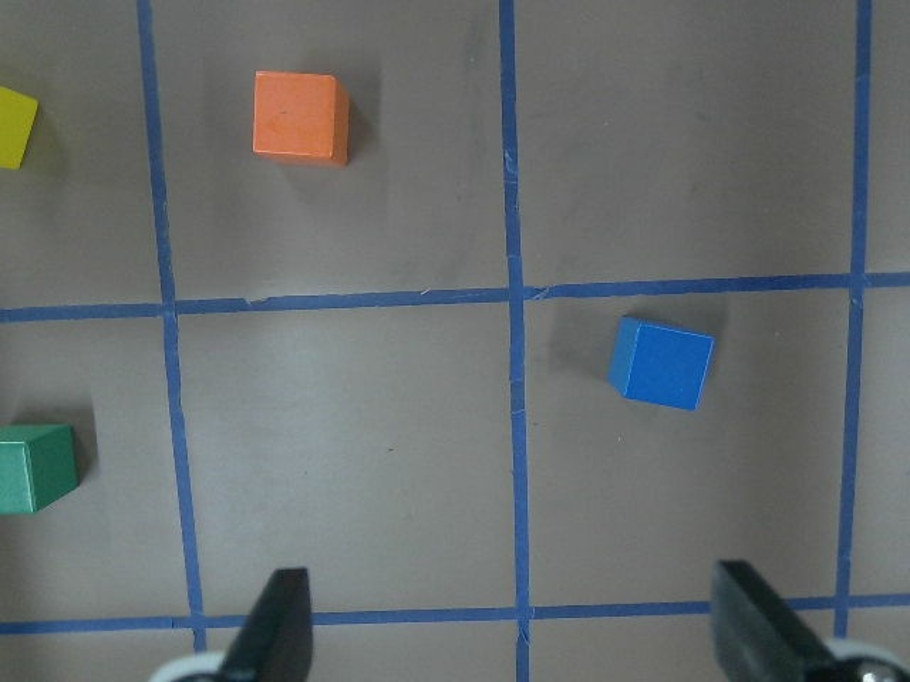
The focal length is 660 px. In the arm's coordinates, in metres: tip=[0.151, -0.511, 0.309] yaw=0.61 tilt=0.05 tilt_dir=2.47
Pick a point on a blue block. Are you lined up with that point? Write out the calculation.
Blue block: at (661, 361)
Where the gripper would land: (482, 393)
Error right in the picture ≈ 0.113 m
Error up in the picture ≈ 0.026 m
Picture right, in the arm's axes = (cos(yaw), sin(yaw)) = (cos(0.61), sin(0.61)) = (0.820, 0.573)
Picture up, in the arm's axes = (-sin(yaw), cos(yaw)) = (-0.573, 0.820)
Move = error right * picture right + error up * picture up = 0.113 * (0.820, 0.573) + 0.026 * (-0.573, 0.820) = (0.078, 0.086) m
Goal = tip + move = (0.151, -0.511) + (0.078, 0.086) = (0.229, -0.425) m
Distance to move = sqrt(0.078^2 + 0.086^2) = 0.116 m
Lined up (within 0.02 m)? 0.116 >= 0.02, so no
